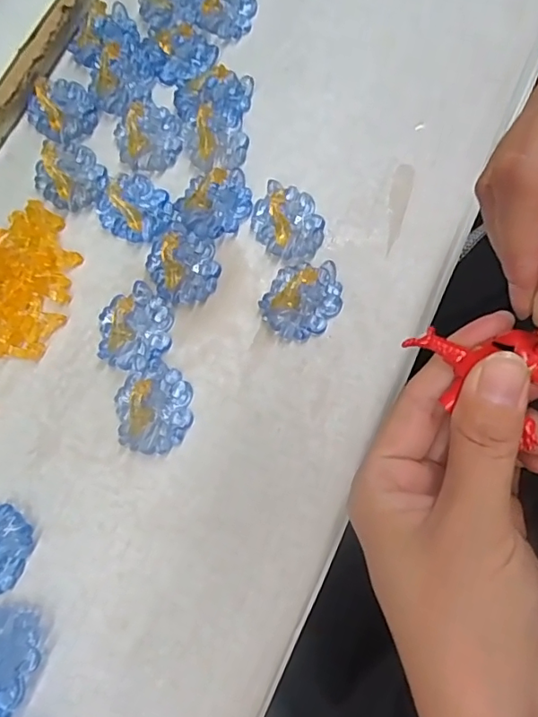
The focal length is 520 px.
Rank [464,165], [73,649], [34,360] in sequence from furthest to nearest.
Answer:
[464,165] → [34,360] → [73,649]

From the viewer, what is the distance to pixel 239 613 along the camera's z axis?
0.198 meters

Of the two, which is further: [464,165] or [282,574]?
[464,165]

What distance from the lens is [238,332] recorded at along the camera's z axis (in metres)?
0.227

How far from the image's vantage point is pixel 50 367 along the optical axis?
22.4 cm

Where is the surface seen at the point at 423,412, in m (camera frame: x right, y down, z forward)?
(0.052, 0.018, 0.175)

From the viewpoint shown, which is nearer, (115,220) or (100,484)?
(100,484)

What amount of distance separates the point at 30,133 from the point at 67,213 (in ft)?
0.160

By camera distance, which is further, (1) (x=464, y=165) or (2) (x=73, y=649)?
(1) (x=464, y=165)

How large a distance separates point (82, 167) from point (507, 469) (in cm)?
22.3

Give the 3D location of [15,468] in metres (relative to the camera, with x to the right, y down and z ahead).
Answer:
(-0.103, 0.045, 0.213)

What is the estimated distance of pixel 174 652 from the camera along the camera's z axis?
19.5 centimetres

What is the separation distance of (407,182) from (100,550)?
20.9 centimetres

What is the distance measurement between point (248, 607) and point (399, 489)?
0.077m

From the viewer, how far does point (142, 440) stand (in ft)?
0.690

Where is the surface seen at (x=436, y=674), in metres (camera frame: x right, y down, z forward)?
(0.045, 0.086, 0.142)

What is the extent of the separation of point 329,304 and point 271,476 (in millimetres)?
78

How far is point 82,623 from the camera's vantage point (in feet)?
0.654

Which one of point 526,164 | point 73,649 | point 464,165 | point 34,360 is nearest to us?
point 526,164

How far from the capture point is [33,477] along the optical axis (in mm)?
212

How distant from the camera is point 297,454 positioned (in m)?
0.212

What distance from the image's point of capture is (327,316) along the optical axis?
228 mm

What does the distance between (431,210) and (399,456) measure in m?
0.125
